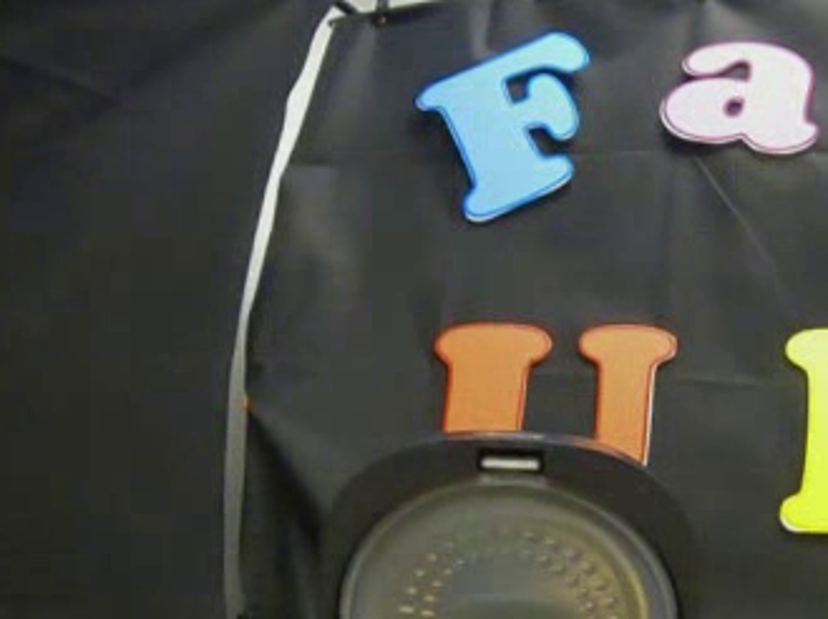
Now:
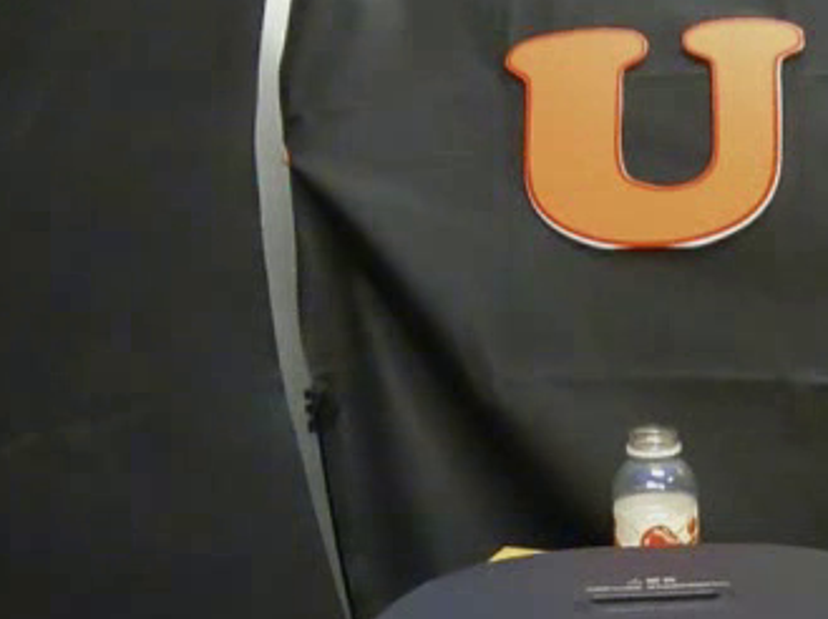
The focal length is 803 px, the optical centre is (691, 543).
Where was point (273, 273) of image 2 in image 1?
[227, 500]
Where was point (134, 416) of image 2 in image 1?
[94, 606]
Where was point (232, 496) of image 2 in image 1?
out of view
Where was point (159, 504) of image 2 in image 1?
out of view
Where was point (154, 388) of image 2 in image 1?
[114, 586]
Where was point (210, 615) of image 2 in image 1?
out of view
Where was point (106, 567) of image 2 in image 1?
out of view
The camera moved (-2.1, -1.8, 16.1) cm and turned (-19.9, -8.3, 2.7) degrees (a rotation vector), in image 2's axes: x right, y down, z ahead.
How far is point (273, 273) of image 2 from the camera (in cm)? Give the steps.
Match in image 1: (227, 500)
Lens distortion: too large to triangulate
Estimated depth ≈ 74.1 cm
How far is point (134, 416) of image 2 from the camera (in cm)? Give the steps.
Match in image 1: (94, 606)
Lens distortion: too large to triangulate
Estimated depth ≈ 64.2 cm
